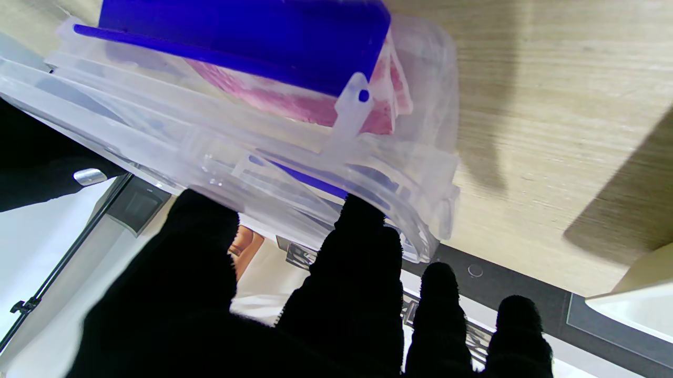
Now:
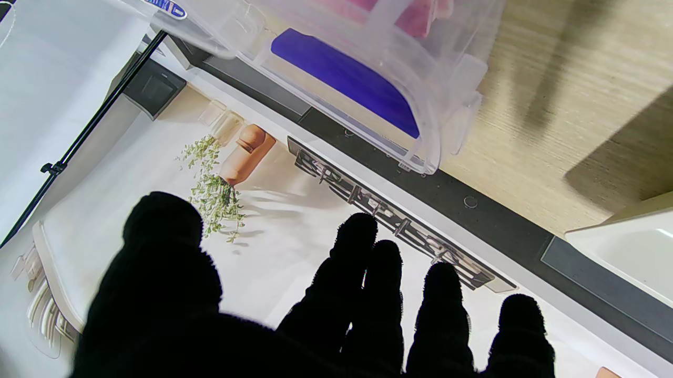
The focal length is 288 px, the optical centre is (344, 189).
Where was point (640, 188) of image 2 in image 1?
[644, 238]
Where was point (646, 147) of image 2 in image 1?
[636, 200]
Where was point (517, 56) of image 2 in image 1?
[482, 137]
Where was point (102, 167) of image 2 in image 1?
[80, 295]
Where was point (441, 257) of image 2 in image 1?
hidden
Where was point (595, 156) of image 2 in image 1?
[588, 214]
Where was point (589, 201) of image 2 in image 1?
[596, 256]
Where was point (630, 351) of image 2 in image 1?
out of view
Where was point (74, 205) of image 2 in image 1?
[45, 345]
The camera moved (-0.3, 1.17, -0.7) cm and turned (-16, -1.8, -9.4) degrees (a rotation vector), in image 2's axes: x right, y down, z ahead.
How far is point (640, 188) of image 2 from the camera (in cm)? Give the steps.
Match in image 1: (644, 238)
Lens distortion: too large to triangulate
Depth by eye: about 17.0 cm
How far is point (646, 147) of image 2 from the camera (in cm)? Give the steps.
Match in image 1: (636, 200)
Lens distortion: too large to triangulate
Depth by eye: about 13.9 cm
